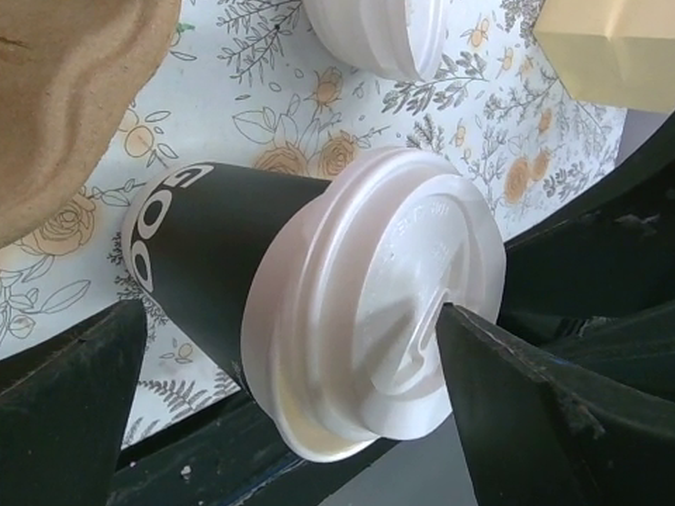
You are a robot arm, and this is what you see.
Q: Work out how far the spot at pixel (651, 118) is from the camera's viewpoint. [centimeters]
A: 62.4
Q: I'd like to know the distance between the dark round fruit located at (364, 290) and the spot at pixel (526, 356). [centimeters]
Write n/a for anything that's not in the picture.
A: n/a
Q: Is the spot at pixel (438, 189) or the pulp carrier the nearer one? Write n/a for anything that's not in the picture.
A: pulp carrier
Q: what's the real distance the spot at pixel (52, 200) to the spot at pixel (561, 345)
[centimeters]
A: 14.0
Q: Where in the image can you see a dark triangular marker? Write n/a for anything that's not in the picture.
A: n/a
